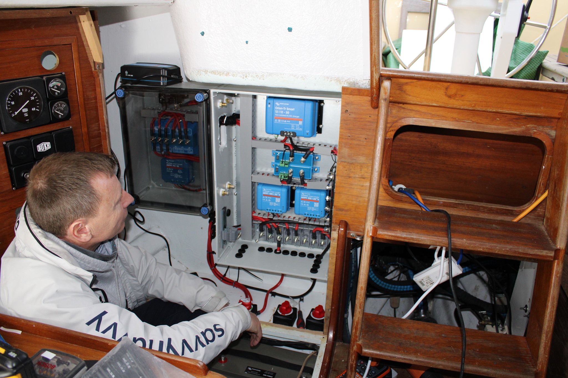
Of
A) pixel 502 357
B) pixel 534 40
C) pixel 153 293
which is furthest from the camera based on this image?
pixel 534 40

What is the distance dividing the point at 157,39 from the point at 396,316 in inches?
81.6

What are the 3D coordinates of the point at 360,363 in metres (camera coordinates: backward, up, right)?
(-1.51, -0.68, 0.30)

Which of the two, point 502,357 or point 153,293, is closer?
point 502,357

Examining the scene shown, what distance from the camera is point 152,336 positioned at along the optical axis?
1.25 m

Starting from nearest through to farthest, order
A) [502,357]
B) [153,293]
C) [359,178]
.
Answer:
1. [502,357]
2. [359,178]
3. [153,293]

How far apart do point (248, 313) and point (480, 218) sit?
0.95 metres

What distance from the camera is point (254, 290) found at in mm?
2465

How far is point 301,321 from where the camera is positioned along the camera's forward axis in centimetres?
214

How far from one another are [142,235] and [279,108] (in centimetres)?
128

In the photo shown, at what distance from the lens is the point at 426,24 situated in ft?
14.5

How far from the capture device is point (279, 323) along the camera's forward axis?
85.3 inches

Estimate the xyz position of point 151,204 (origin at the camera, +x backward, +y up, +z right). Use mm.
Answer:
(-2248, -90, -766)

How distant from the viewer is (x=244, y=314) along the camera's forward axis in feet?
5.11

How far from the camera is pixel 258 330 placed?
1683 millimetres

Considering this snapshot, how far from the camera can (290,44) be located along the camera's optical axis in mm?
1348

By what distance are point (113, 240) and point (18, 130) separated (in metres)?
0.58

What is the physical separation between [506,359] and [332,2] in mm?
1204

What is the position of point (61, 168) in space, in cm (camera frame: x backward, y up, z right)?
(-129, 7, -74)

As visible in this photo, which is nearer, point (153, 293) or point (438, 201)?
point (438, 201)

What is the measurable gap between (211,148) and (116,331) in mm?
1071

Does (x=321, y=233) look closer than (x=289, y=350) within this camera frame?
No

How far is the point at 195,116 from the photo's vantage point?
6.93 ft
